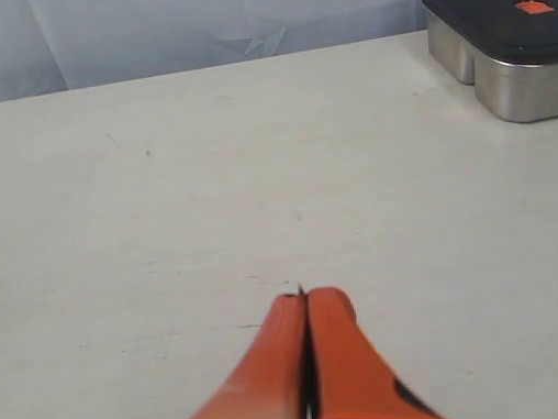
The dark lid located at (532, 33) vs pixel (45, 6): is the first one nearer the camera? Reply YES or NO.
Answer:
YES
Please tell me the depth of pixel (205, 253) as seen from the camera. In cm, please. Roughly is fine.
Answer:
approx. 41 centimetres
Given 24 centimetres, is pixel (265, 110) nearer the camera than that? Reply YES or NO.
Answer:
NO
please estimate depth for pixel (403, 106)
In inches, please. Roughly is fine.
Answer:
approx. 21 inches
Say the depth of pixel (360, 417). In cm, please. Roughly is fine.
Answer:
approx. 7 centimetres
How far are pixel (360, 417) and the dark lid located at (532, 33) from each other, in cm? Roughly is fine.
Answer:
approx. 48 centimetres
